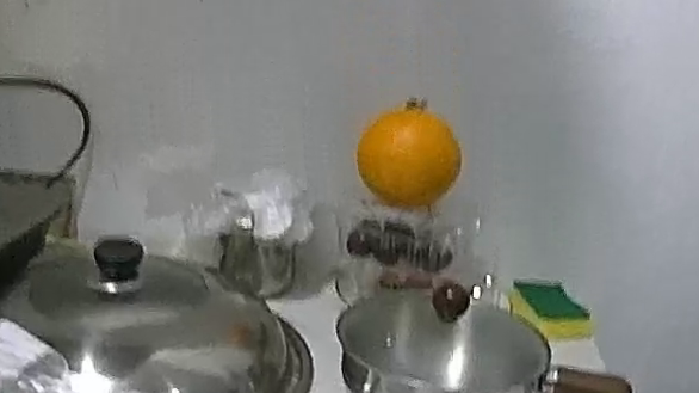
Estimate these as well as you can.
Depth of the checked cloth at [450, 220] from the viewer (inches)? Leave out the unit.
Not in the image.
Locate the pot lid and estimate the distance from the camera (inches).
[152, 333], 21.4 inches
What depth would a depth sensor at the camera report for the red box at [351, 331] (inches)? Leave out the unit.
Not in view.
